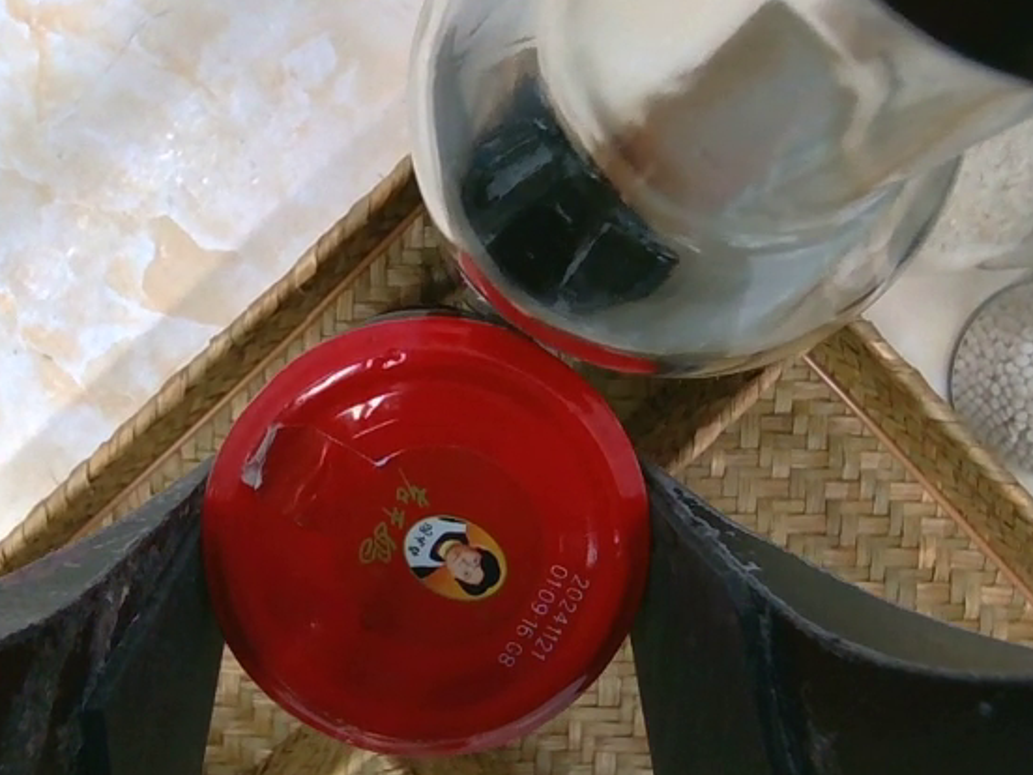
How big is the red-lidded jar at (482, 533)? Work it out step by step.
Real size: about 6.3 cm
Opposite edges: (204, 533), (646, 533)
Apparent size = 646 - 204 = 442 px
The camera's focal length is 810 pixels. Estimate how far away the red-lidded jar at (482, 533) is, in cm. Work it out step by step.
Distance from the camera = focal length * real size / apparent size = 810 * 6.3 / 442 = 11.5 cm
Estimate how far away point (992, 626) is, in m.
0.269
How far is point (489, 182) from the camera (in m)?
0.095
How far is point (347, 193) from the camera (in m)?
0.262
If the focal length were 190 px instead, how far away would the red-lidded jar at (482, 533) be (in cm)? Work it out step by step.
Distance from the camera = focal length * real size / apparent size = 190 * 6.3 / 442 = 2.7 cm
